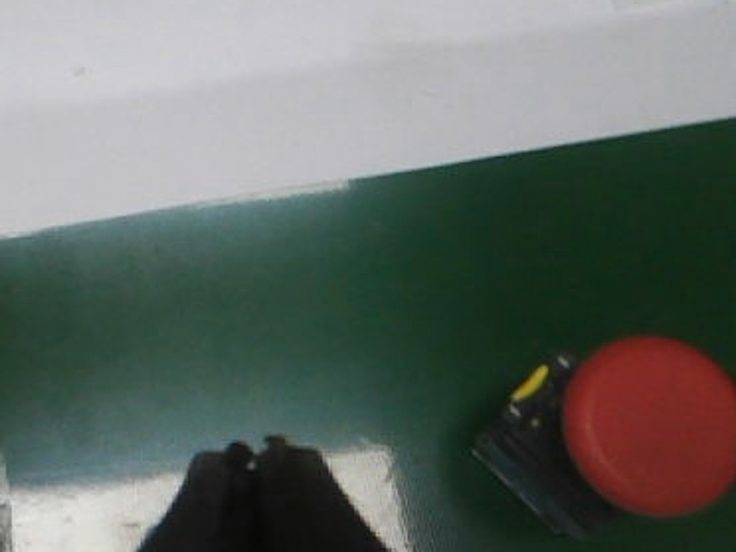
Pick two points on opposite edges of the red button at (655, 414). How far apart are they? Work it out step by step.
True size ~ 4.1 cm
Opposite edges: (655, 337), (655, 515)
Size in pixels = 515 - 337 = 178 px
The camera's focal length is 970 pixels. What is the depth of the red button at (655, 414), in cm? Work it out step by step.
Depth = focal length * true size / size in pixels = 970 * 4.1 / 178 = 22.3 cm
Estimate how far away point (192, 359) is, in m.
0.278
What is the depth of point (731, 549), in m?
0.268
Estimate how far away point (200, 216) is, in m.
0.288
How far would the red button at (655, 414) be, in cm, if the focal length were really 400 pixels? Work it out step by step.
Depth = focal length * true size / size in pixels = 400 * 4.1 / 178 = 9.2 cm
